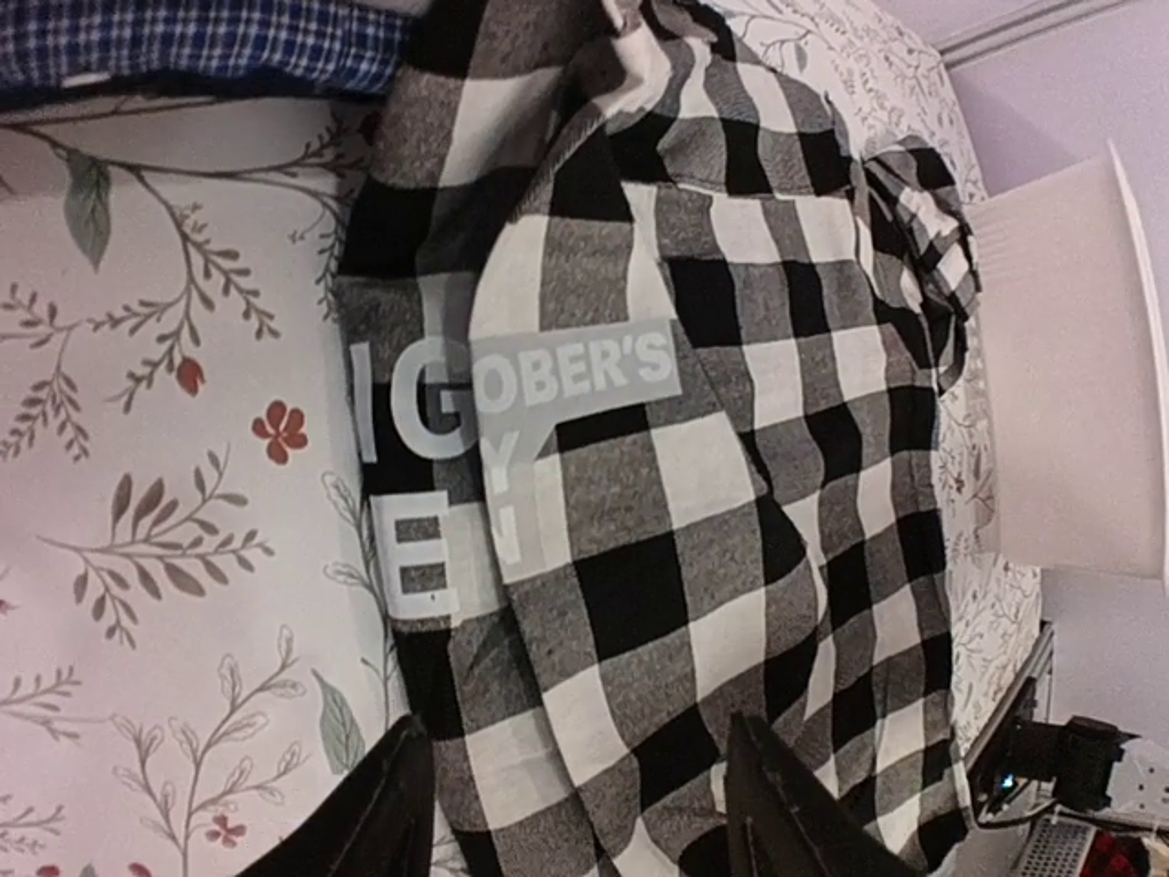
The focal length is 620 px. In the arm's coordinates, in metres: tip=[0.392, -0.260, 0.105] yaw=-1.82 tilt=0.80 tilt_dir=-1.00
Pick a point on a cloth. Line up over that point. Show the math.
Cloth: at (651, 327)
Going straight down, the gripper lands at: (399, 638)
Gap right in the picture ~ 0.079 m
Gap up in the picture ~ 0.098 m
Picture right, in the arm's axes = (cos(yaw), sin(yaw)) = (cos(-1.82), sin(-1.82)) = (-0.247, -0.969)
Picture up, in the arm's axes = (-sin(yaw), cos(yaw)) = (0.969, -0.247)
Move = gap right * picture right + gap up * picture up = 0.079 * (-0.247, -0.969) + 0.098 * (0.969, -0.247) = (0.075, -0.101) m
Target = tip + move = (0.392, -0.260) + (0.075, -0.101) = (0.467, -0.361) m
Length of the move = sqrt(0.075**2 + (-0.101)**2) = 0.126 m
Lined up already (within 0.02 m)? 0.126 >= 0.02, so no
